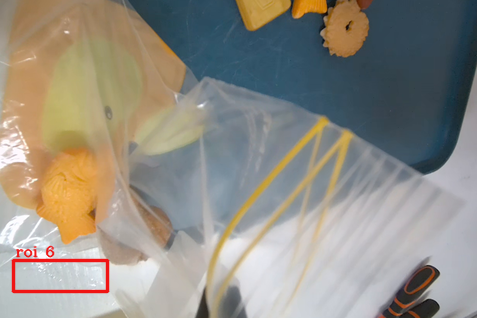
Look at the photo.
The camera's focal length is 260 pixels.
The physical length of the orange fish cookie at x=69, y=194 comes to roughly 58 millimeters.
